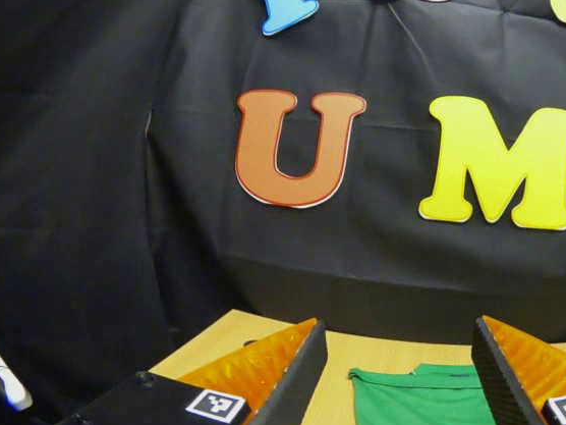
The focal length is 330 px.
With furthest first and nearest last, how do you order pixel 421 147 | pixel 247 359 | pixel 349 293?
pixel 349 293 → pixel 421 147 → pixel 247 359

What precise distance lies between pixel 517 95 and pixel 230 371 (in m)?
0.668

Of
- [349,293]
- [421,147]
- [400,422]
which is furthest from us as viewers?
[349,293]

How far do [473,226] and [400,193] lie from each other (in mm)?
166

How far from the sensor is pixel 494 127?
494mm

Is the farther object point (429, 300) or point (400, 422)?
point (429, 300)

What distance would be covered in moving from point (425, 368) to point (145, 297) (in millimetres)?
688

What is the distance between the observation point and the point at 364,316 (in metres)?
0.680

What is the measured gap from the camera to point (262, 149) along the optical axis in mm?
675

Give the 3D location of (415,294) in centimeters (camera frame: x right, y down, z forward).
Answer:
(26.7, 20.0, 62.5)

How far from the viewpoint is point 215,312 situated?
2.683 ft

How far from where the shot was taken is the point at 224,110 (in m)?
0.710

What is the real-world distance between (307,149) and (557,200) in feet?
1.736

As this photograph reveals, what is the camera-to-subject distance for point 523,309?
53.8 cm

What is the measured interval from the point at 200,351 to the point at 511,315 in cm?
68.0

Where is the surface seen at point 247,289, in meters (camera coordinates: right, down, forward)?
(-0.094, 0.205, 0.763)

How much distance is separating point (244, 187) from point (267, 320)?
361 millimetres

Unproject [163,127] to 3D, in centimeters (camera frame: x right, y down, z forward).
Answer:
(-30.7, -21.5, 73.6)

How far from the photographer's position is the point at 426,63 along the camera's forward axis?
0.531 meters

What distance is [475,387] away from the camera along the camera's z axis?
44.3 cm

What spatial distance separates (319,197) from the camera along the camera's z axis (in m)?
0.657

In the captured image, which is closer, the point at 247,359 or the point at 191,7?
the point at 247,359
